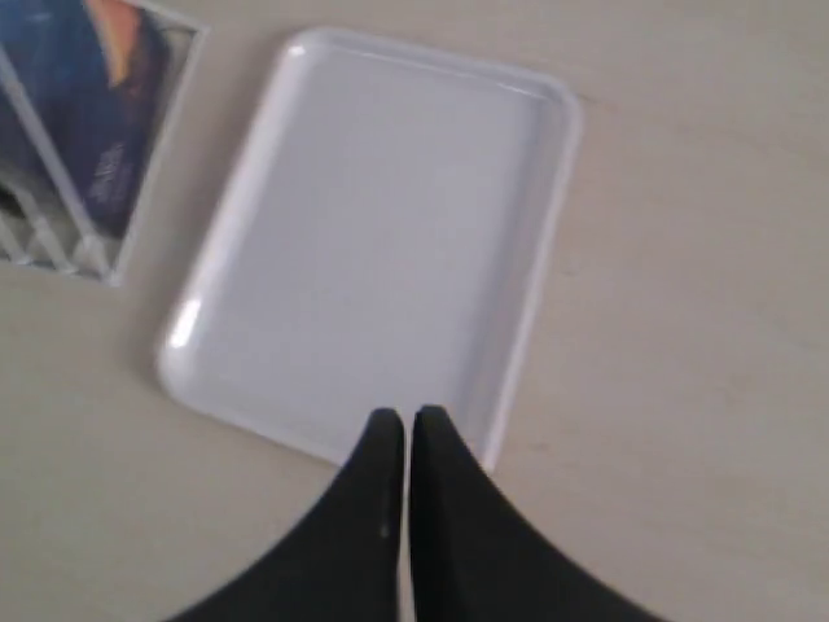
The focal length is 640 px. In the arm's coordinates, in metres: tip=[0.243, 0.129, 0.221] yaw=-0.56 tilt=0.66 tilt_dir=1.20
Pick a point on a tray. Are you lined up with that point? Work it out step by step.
Tray: at (377, 233)
Going straight down, the gripper lands at: (463, 470)
Offset right in the image ≈ -0.051 m
Offset up in the image ≈ 0.137 m
Image right, in the arm's axes = (cos(yaw), sin(yaw)) = (cos(-0.56), sin(-0.56)) = (0.847, -0.531)
Image up, in the arm's axes = (-sin(yaw), cos(yaw)) = (0.531, 0.847)
Move = offset right × image right + offset up × image up = -0.051 × (0.847, -0.531) + 0.137 × (0.531, 0.847) = (0.030, 0.143) m
Target = tip + move = (0.243, 0.129) + (0.030, 0.143) = (0.273, 0.272) m
Length of the move = √(0.030² + 0.143²) = 0.146 m
Lined up (within 0.02 m)? 0.146 ≥ 0.02, so no
